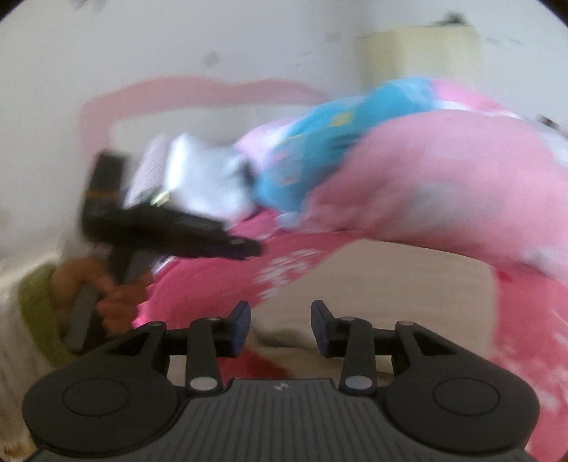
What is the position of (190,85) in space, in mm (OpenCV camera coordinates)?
(-422, -737, 1021)

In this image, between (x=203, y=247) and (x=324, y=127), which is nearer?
(x=203, y=247)

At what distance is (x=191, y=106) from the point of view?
1036 millimetres

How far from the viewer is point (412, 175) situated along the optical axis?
1.209 ft

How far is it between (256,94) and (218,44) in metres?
0.37

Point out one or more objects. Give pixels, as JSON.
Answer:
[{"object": "green sleeve", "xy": [36, 313]}]

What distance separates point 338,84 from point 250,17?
900 millimetres

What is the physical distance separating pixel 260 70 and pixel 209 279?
136.5 cm

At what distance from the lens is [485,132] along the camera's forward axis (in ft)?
0.97

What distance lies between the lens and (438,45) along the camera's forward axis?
1.45 m

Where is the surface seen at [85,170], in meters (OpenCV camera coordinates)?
(-0.751, -0.284, 0.783)

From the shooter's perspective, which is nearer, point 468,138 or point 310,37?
point 468,138

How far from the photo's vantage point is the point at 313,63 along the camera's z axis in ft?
5.12

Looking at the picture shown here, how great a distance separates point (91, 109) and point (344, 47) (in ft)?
6.57

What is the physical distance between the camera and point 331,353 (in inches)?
3.63

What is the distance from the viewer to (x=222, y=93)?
113.3 cm

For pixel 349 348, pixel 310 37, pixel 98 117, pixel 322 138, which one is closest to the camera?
pixel 349 348

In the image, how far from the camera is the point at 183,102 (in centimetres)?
100.9
